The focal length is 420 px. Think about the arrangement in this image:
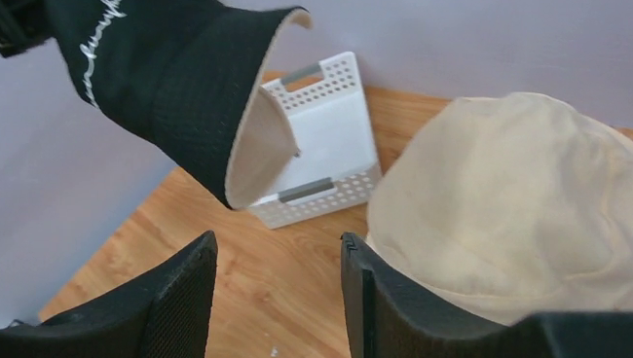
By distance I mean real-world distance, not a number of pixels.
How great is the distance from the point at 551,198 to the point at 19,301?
895 mm

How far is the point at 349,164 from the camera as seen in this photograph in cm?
68.4

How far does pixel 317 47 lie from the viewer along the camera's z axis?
2.646 ft

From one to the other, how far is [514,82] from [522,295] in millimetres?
438

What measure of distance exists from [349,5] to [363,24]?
0.127 feet

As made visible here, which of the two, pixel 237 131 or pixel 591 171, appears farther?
pixel 591 171

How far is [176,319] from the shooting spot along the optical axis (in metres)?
0.093

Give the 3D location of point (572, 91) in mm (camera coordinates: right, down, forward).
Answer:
(327, -111, 550)

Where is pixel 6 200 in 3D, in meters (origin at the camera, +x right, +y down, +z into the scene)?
(-0.544, 0.038, 0.702)

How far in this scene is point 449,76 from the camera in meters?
0.658

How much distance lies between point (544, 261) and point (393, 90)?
57.1cm

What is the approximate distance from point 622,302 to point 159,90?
0.281 m

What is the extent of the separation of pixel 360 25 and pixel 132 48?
1.778ft

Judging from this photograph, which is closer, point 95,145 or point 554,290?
point 554,290

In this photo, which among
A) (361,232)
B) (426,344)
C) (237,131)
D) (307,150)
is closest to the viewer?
(426,344)

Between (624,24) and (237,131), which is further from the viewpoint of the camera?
(624,24)

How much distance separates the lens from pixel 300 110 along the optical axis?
82.3cm

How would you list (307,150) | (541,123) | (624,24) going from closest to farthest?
1. (541,123)
2. (624,24)
3. (307,150)

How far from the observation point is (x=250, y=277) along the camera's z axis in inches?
24.42

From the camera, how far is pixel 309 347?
1.691 ft

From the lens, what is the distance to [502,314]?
24.2cm

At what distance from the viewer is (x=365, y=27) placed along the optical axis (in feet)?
2.267

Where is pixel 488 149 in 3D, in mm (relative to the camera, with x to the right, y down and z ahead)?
(101, -18, 253)
